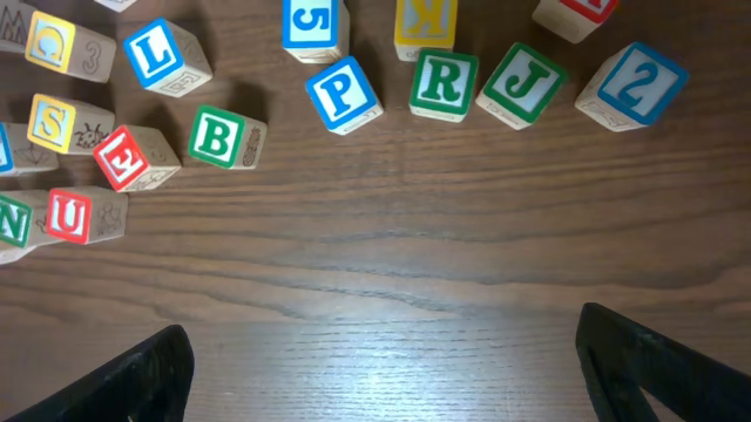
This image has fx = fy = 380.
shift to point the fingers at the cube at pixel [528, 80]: right 0.075 metres; up 0.052 metres
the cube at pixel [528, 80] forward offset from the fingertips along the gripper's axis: 0.122 metres
